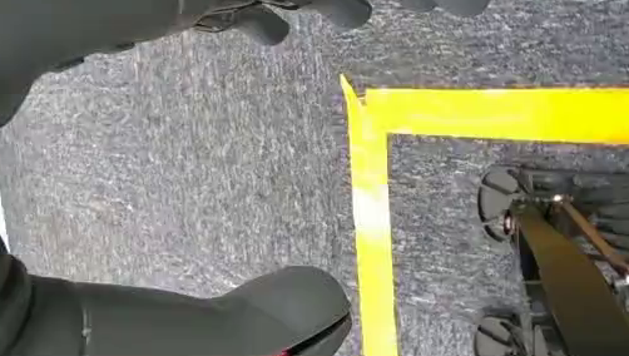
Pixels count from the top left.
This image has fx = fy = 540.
The 3D distance between the surface at (105,144) and the surface at (434,251) comes to 89.2 cm.
The 3D distance between the surface at (390,62) and the surface at (328,163) comes to 21.5 cm.
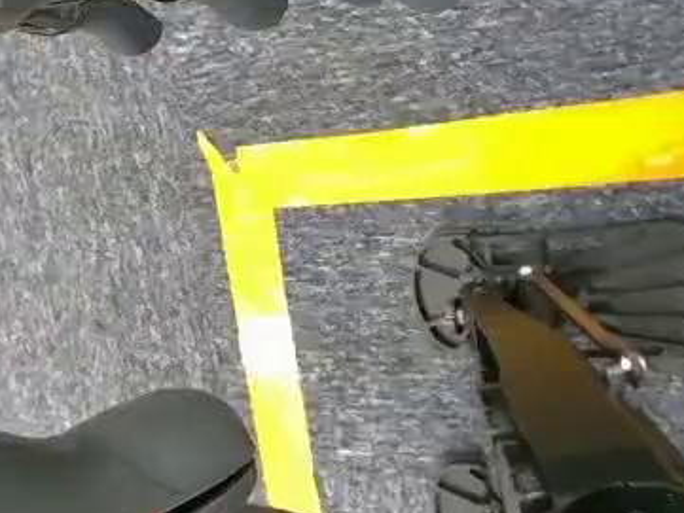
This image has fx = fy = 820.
The 3D distance between the surface at (188,38) and the surface at (342,411) comes to 43.2 cm.
The 3D distance between the surface at (10,67) and the surface at (497,277) comes to 65.4 cm.
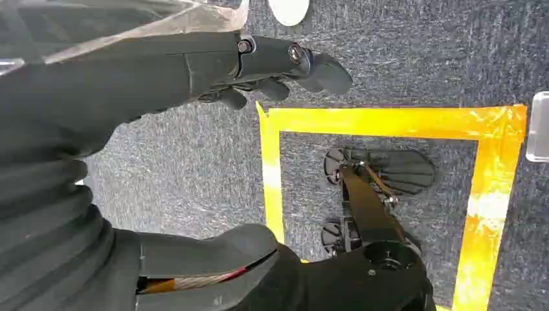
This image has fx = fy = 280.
The 3D distance between the surface at (223,212) and the surface at (382,244) comes to 86.2 cm.
The 3D distance between the surface at (368,203) and the surface at (387,227) comes to 8.3 cm.
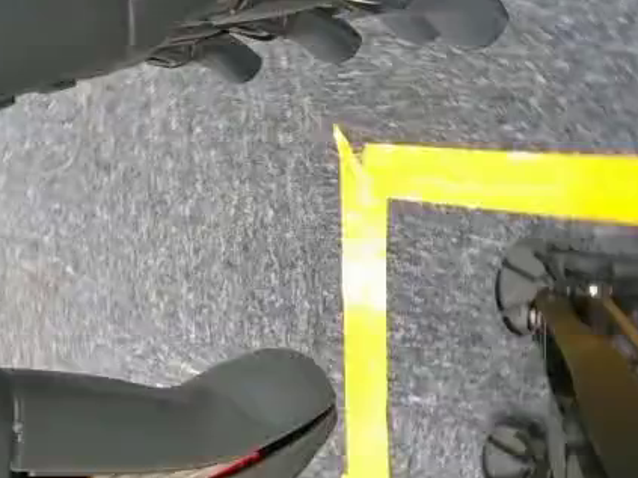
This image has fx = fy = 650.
The 3D distance between the surface at (332,133) and the surface at (156,107) comes to 35.4 cm.
The 3D distance between the surface at (270,314) and the surface at (389,153) comes to 34.3 cm.
